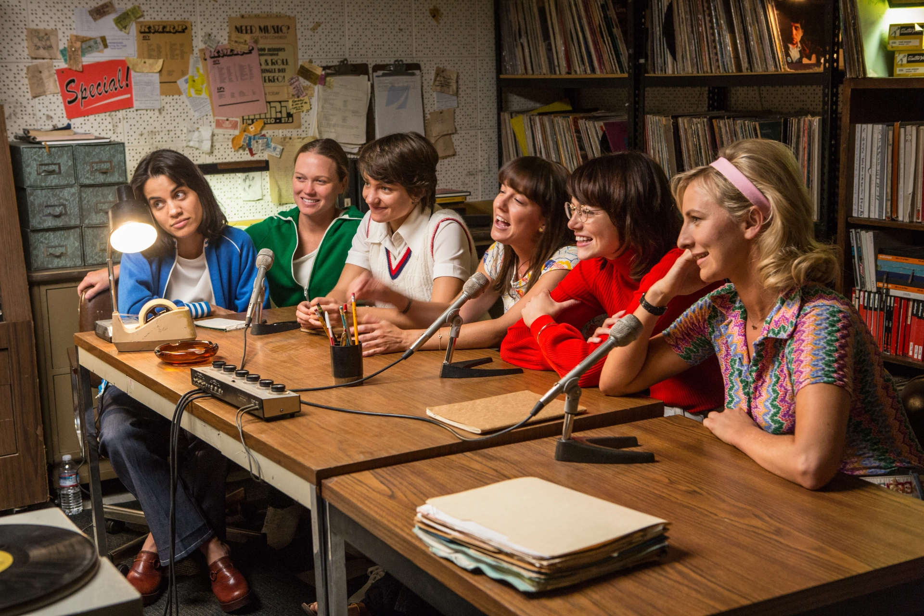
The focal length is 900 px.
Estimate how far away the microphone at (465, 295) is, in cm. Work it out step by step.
Opposite edges: (483, 274), (405, 359)
True size across the view ≈ 24.6 cm
Size in pixels = √((483 − 405)² + (359 − 274)²) = 115 px
Depth = focal length × true size / size in pixels = 900 × 24.6 / 115 = 192.5 cm
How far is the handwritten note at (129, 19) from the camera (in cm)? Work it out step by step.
Opposite edges: (117, 27), (142, 11)
True size across the view ≈ 11.5 cm
Size in pixels = √((142 − 117)² + (27 − 11)²) = 30 px
Depth = focal length × true size / size in pixels = 900 × 11.5 / 30 = 345.0 cm
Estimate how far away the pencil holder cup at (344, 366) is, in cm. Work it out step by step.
Opposite edges: (346, 345), (346, 382)
True size across the view ≈ 8.0 cm
Size in pixels = 382 − 345 = 37 px
Depth = focal length × true size / size in pixels = 900 × 8.0 / 37 = 194.6 cm
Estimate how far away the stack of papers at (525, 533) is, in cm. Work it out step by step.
Opposite edges: (427, 499), (631, 565)
True size across the view ≈ 25.8 cm
Size in pixels = √((631 − 427)² + (565 − 499)²) = 214 px
Depth = focal length × true size / size in pixels = 900 × 25.8 / 214 = 108.5 cm
